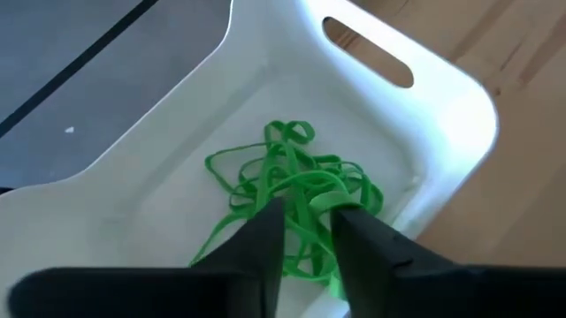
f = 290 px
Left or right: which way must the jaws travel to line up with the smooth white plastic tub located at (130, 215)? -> left
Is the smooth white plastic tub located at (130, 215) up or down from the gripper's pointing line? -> Go down.
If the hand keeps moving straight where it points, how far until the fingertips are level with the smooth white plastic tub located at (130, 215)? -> Around 7.0 centimeters to go.
